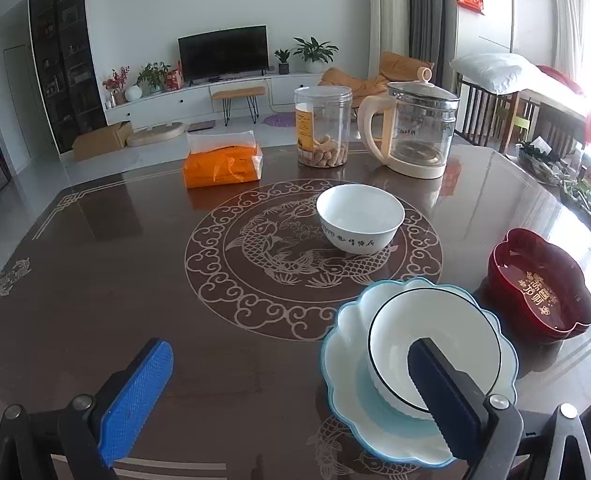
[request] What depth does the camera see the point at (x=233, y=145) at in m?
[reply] 0.50
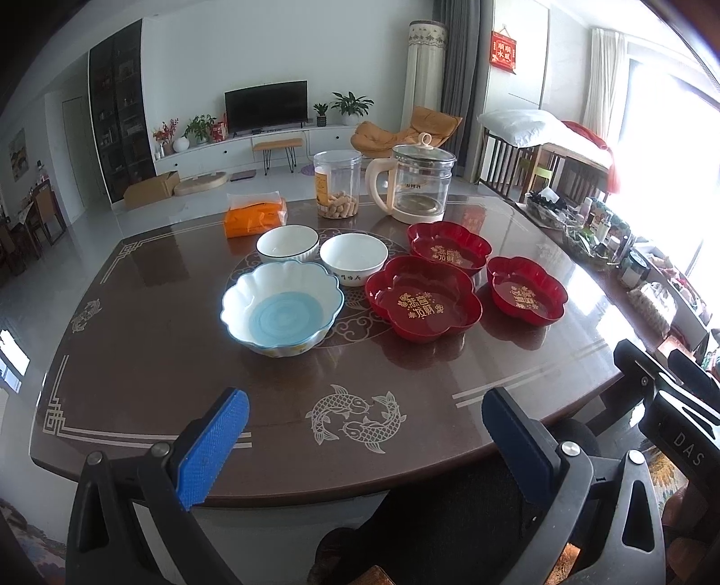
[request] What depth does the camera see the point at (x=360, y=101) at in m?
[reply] 2.25
